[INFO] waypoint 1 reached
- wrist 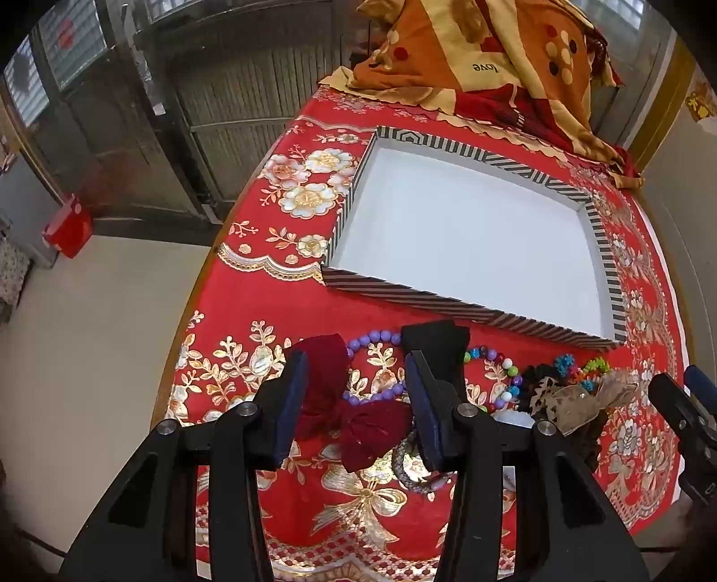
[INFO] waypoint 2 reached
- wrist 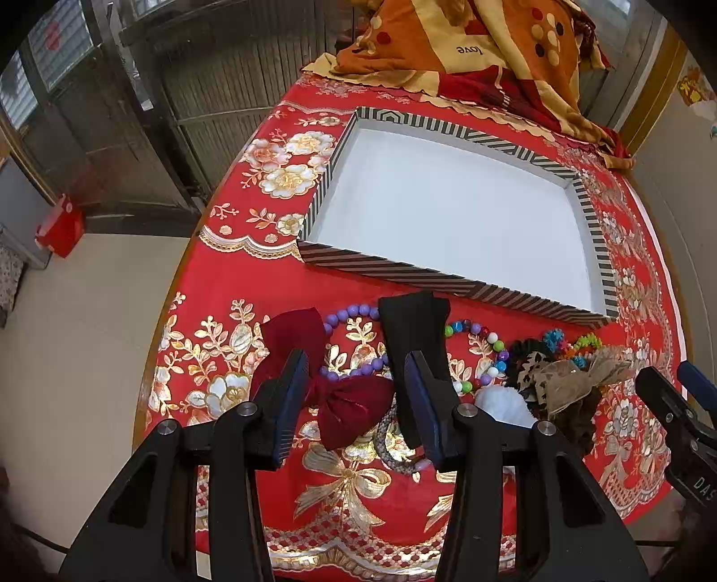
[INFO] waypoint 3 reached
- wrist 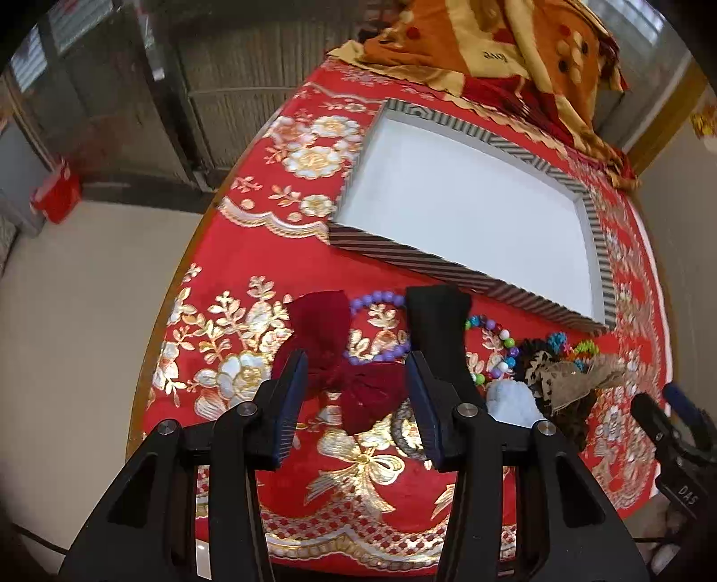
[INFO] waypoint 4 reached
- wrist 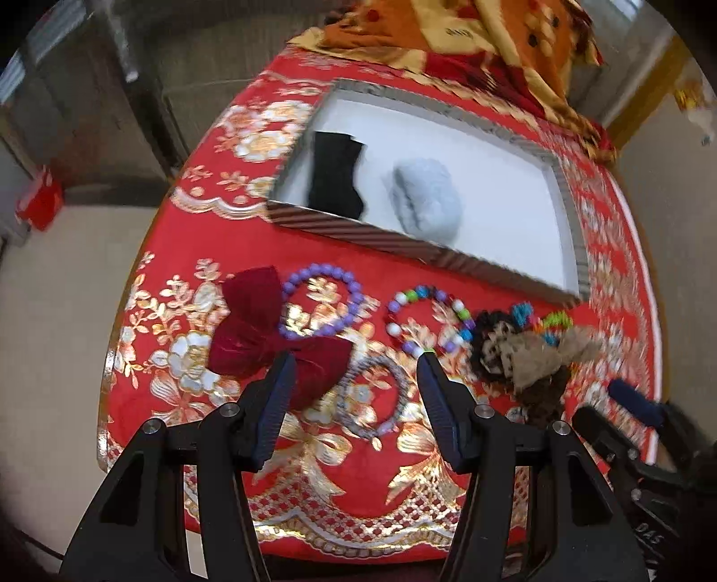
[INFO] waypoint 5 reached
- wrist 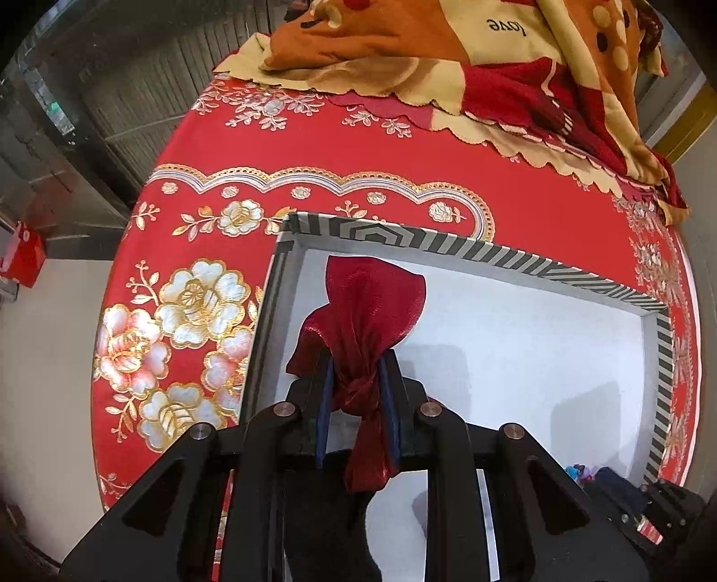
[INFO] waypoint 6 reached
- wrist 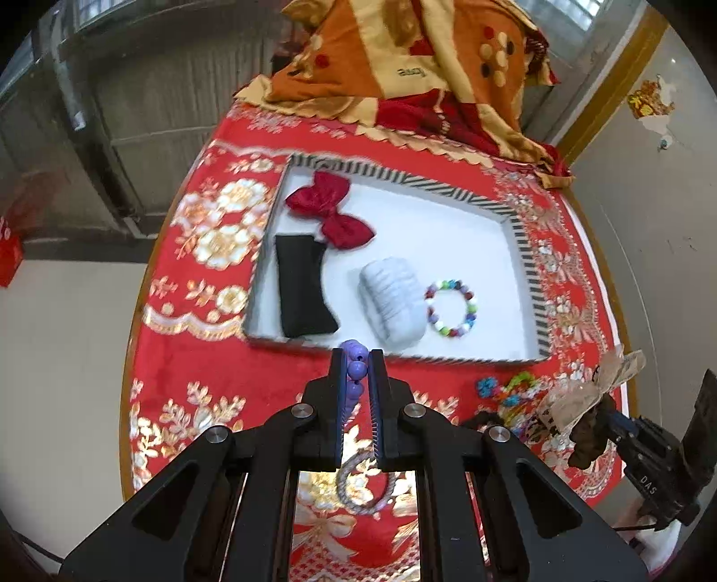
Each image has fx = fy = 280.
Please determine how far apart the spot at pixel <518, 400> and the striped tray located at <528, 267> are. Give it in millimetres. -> 175mm
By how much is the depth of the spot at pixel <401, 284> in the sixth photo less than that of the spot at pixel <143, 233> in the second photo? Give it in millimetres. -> 985mm
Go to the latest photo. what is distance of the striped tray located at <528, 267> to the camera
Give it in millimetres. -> 321mm
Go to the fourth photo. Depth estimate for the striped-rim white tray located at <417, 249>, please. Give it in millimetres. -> 216mm
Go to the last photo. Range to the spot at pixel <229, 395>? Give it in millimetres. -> 216mm
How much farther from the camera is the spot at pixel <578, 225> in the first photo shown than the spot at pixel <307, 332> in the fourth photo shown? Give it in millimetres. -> 86mm
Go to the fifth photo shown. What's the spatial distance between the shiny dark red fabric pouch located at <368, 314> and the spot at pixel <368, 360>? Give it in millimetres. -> 19mm
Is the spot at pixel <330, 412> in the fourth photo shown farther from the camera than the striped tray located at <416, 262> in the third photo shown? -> No
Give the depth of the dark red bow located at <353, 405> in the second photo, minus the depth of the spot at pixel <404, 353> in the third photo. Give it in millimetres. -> -30mm
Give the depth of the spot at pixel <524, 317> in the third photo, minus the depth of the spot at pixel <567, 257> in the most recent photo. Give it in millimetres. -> -168mm
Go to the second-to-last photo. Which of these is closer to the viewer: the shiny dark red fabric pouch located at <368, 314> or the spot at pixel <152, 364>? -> The shiny dark red fabric pouch located at <368, 314>
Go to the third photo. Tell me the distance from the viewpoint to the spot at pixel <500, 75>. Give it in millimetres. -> 375mm
